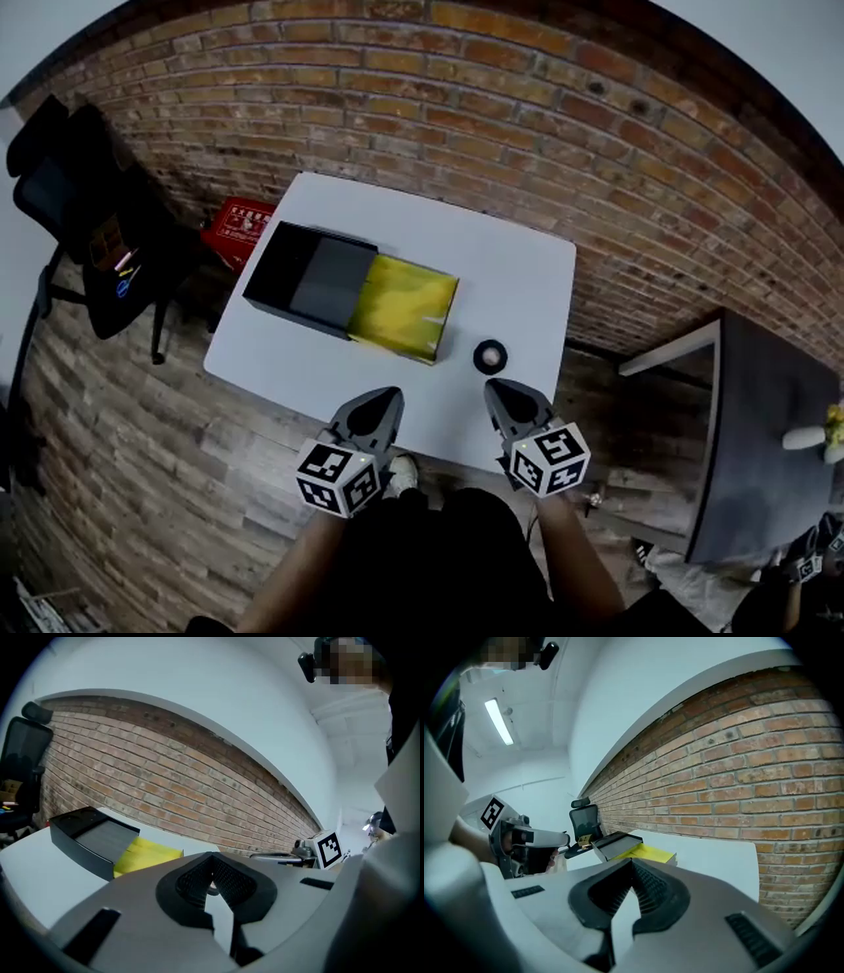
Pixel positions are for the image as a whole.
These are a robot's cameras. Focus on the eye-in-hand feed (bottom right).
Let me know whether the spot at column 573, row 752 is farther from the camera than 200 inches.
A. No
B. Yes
A
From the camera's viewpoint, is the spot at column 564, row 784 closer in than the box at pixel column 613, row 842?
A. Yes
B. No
B
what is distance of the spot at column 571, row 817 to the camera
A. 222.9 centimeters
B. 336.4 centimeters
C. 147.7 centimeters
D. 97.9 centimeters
C
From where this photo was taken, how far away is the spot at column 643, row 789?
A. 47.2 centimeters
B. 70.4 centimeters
B
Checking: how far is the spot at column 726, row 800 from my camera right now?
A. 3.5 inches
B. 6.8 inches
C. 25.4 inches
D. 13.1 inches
D
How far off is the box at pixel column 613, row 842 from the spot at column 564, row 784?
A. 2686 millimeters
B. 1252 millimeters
A
